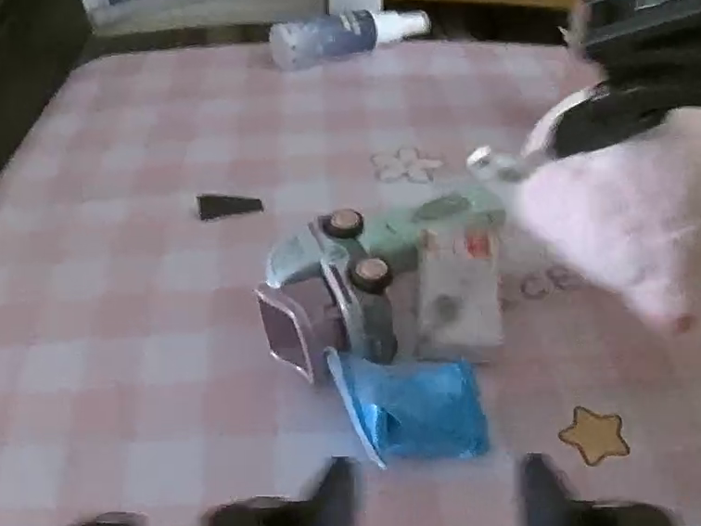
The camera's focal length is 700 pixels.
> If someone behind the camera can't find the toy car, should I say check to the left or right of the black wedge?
right
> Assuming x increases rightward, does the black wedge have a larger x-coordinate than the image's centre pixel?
no
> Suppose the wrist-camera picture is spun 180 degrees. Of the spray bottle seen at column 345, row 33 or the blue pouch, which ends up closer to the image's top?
the blue pouch
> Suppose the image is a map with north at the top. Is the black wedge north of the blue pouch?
yes
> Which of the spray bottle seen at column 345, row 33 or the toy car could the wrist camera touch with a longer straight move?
the spray bottle
